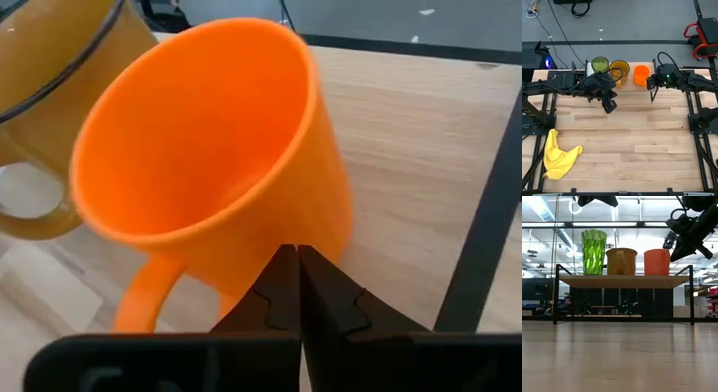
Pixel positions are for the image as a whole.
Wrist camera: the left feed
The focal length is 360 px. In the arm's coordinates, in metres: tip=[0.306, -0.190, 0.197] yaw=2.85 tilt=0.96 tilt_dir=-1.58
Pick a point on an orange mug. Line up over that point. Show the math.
Orange mug: at (216, 163)
Spot straight below the gripper: (379, 352)
Offset right in the image ~ -0.049 m
Offset up in the image ~ 0.067 m
Image right, in the arm's axes = (cos(yaw), sin(yaw)) = (cos(2.85), sin(2.85)) = (-0.958, 0.287)
Image up, in the arm's axes = (-sin(yaw), cos(yaw)) = (-0.287, -0.958)
Move = offset right * image right + offset up * image up = -0.049 * (-0.958, 0.287) + 0.067 * (-0.287, -0.958) = (0.028, -0.078) m
New position = tip + move = (0.306, -0.190) + (0.028, -0.078) = (0.334, -0.268) m
Length of the move = sqrt(0.028**2 + (-0.078)**2) = 0.083 m
Lined up before moving (within 0.02 m)? 0.083 >= 0.02, so no
